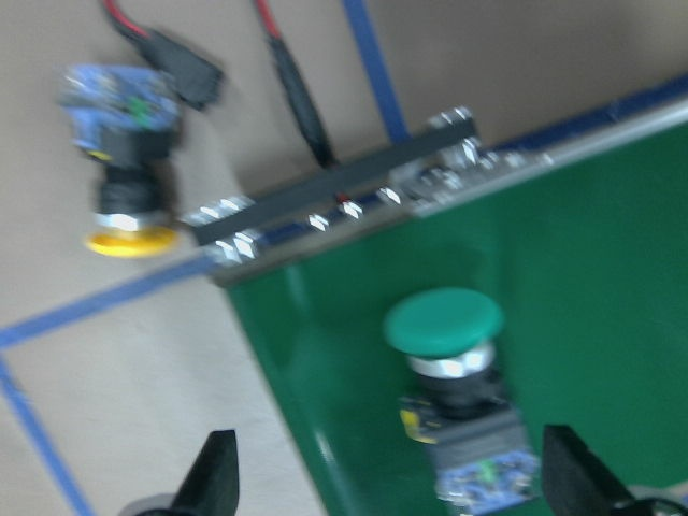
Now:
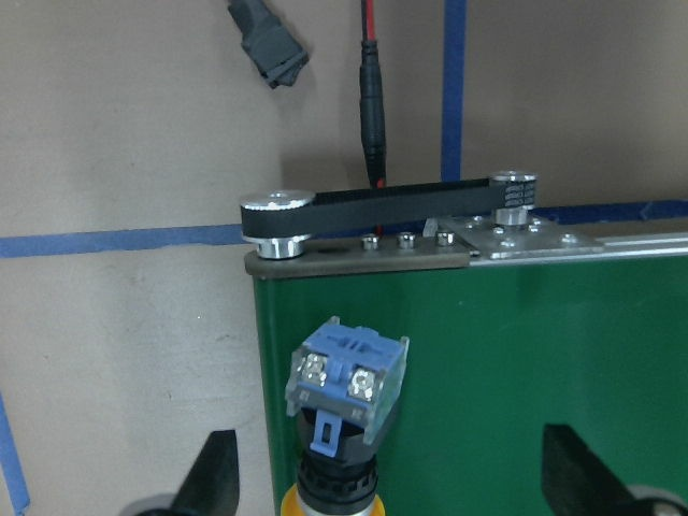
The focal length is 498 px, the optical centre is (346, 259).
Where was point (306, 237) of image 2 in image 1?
[259, 235]
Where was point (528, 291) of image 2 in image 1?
[488, 220]
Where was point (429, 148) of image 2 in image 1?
[369, 118]
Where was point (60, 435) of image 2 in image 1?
[128, 489]
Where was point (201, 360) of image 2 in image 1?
[228, 384]
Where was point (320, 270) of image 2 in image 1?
[278, 262]
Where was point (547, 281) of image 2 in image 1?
[504, 204]
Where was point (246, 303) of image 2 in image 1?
hidden
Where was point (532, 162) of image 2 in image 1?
[476, 97]
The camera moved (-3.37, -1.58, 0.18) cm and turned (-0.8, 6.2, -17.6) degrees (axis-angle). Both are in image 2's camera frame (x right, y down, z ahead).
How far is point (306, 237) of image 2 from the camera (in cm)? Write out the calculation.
Same point in image 1: (259, 235)
Lens distortion: small
With the camera's turn undone = (259, 235) rotated by (0.8, -6.2, 17.6) degrees = (216, 193)
Disparity in x = 216 - 306 = -90 px
Pixels from centre = 216 - 346 = -130 px
Depth = (focal length · move right - pixels from centre · move ahead) / disparity = (498 · (-3.37) - (-130) · 0.18) / (-90) = (-1678.26 - (-23.4)) / (-90) = -1654.86 / (-90) = 18.4 cm
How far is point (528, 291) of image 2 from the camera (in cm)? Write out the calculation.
Same point in image 1: (488, 220)
Lens distortion: small
With the camera's turn undone = (488, 220) rotated by (0.8, -6.2, 17.6) degrees = (438, 250)
Disparity in x = 438 - 528 = -90 px
Pixels from centre = 438 - 346 = 92 px
Depth = (focal length · move right - pixels from centre · move ahead) / disparity = (498 · (-3.37) - 92 · 0.18) / (-90) = (-1678.26 - 16.56) / (-90) = -1694.82 / (-90) = 18.8 cm
